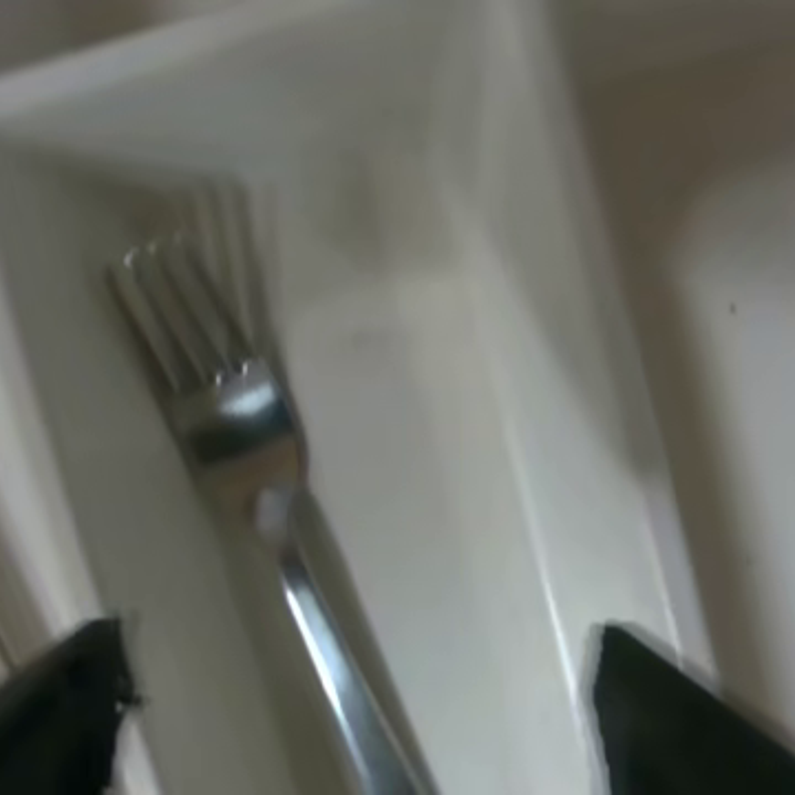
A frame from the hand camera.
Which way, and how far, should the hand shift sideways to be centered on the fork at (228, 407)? 1.1 inches left
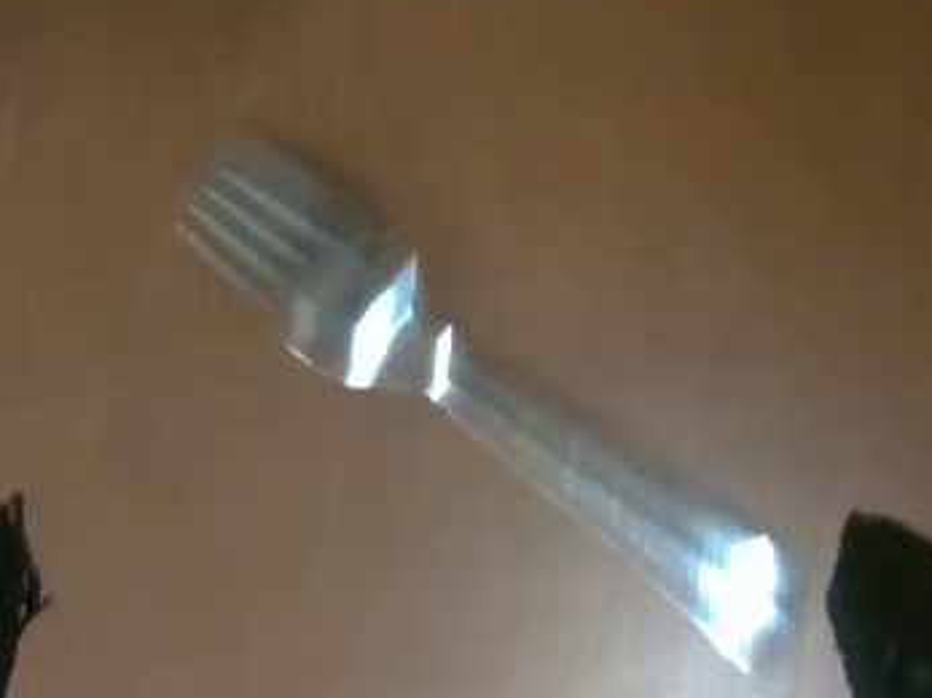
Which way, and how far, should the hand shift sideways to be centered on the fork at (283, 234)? 1.3 inches left
